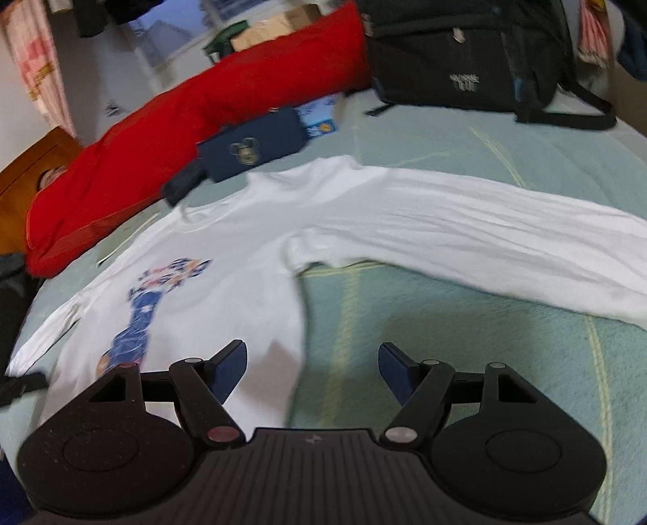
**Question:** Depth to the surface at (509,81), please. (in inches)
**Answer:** Roughly 10.7 inches.

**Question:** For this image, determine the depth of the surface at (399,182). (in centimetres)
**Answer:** 25.9 centimetres.

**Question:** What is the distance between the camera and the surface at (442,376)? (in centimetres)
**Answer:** 8.0 centimetres.

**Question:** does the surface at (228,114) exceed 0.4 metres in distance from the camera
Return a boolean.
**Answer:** true

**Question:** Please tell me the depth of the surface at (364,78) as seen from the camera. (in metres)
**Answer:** Looks like 0.522 metres.

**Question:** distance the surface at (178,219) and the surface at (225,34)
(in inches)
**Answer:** I'd say 63.1 inches.

